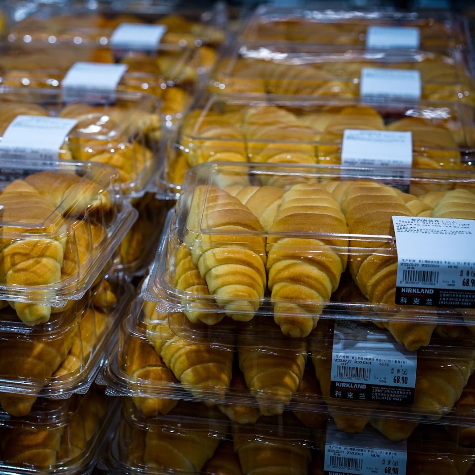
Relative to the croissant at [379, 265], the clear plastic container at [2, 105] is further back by 385 mm.
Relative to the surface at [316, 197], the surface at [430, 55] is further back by 428 mm.
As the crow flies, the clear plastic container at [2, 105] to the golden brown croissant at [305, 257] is 517 mm.
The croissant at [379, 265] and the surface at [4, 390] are 362 mm apart.
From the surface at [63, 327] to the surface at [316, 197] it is 266 mm.
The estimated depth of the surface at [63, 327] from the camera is 1046 mm.
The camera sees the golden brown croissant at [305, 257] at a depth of 973 mm.
